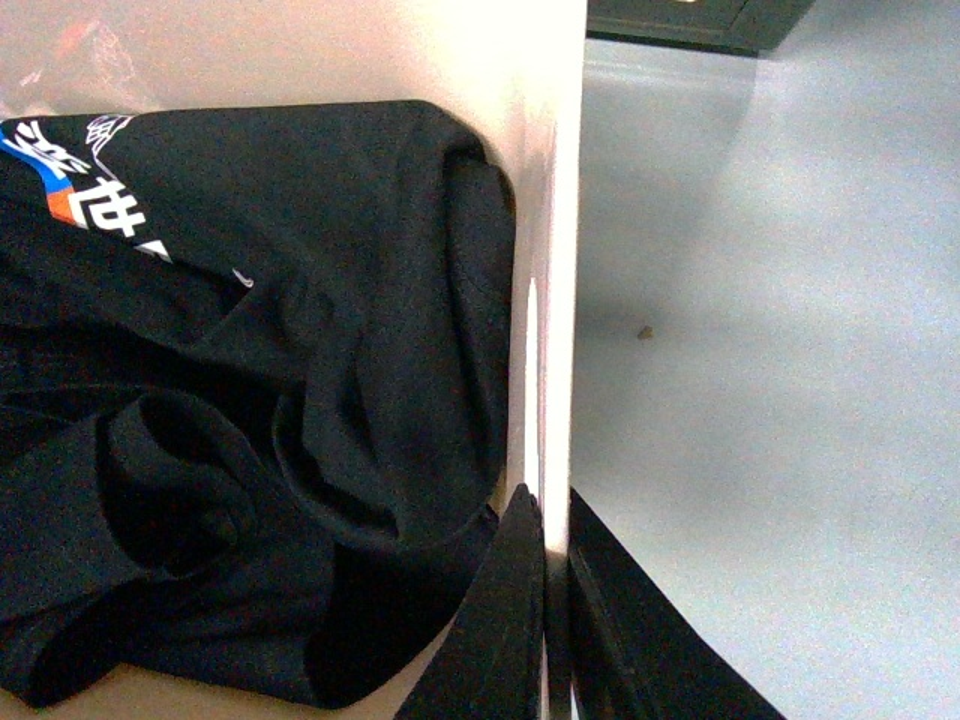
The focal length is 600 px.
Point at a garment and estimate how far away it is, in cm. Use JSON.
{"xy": [182, 443], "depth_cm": 25.9}
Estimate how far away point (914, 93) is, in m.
0.343
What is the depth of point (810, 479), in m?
0.340
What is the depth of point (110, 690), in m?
0.242
